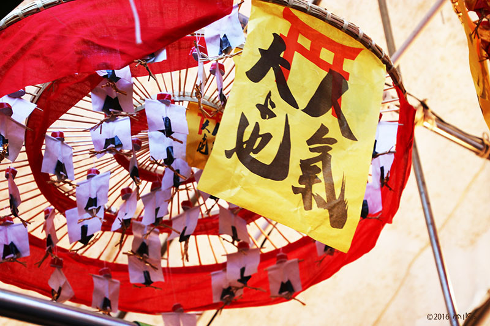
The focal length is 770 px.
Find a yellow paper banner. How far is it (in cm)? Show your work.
Position in the image: (200, 134)
Edge pixels: (197, 167), (203, 104)
Span in the image = sqrt((203 - 197)^2 + (167 - 104)^2) = 63 px
True span: about 18.0 cm
Depth = focal length * true span / span in the image = 770 * 18.0 / 63 = 220.0 cm
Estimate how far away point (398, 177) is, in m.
2.245
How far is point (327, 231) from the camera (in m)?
1.846
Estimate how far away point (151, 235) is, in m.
2.358
